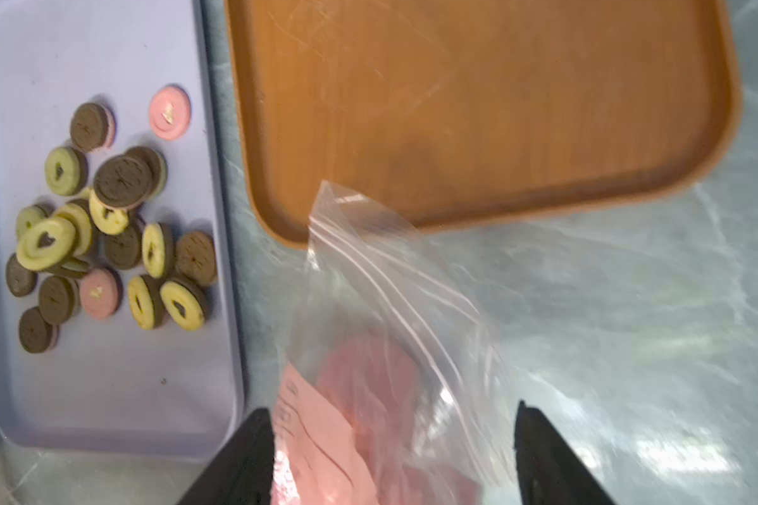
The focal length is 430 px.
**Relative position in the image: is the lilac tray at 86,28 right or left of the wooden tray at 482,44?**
left

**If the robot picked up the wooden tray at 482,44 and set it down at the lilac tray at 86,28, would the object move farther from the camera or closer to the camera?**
farther

